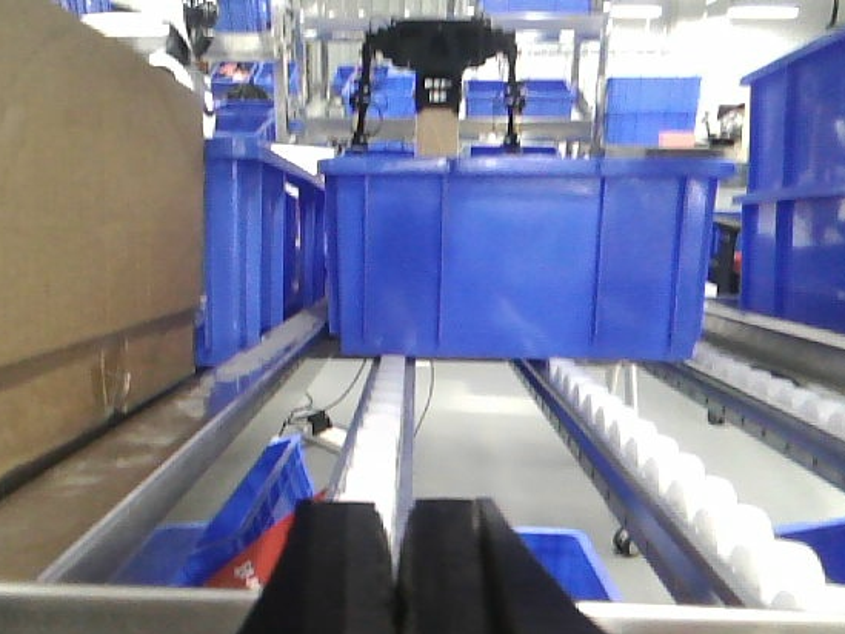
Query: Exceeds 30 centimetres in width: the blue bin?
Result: no
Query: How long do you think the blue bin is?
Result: 33.5 centimetres
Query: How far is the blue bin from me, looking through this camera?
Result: 66.1 centimetres
